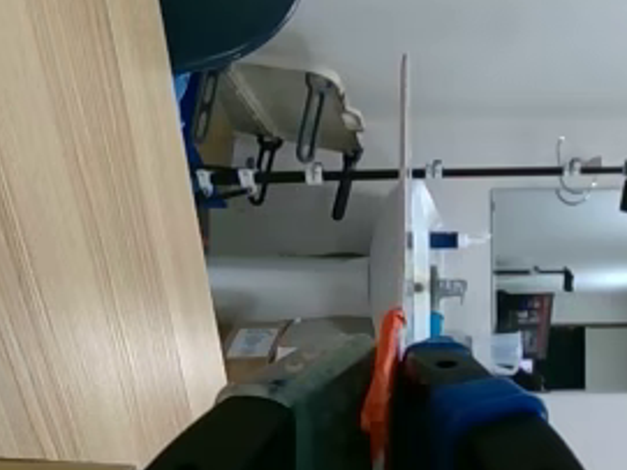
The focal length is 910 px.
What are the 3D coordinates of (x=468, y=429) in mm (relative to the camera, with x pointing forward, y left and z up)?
(99, -17, -22)

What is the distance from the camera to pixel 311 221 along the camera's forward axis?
2554 mm

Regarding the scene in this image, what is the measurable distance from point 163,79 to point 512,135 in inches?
86.81

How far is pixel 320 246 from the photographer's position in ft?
8.347

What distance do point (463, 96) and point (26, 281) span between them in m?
2.205

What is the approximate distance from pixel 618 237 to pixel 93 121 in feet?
7.943

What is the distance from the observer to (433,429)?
0.103 meters

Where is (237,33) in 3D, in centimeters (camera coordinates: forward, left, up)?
(56.0, 4.2, 11.6)

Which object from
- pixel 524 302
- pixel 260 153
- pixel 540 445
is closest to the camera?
pixel 540 445

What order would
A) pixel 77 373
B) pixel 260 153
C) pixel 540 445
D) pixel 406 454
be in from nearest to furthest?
pixel 540 445, pixel 406 454, pixel 77 373, pixel 260 153

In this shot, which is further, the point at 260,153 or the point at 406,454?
the point at 260,153

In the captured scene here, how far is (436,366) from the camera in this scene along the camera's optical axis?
0.113 m

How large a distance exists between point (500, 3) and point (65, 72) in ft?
5.486

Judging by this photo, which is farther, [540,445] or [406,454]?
[406,454]

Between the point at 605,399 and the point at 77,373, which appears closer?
the point at 77,373

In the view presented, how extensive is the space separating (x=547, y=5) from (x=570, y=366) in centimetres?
117.7

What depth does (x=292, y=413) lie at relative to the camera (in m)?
0.102

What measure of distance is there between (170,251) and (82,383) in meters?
0.129

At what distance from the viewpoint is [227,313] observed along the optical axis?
7.952 ft

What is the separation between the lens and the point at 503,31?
2088 millimetres

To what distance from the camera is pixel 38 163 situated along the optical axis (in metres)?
0.388

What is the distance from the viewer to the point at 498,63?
226.2 centimetres

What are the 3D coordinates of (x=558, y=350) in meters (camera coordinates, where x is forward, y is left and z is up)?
(2.689, -0.750, -0.351)
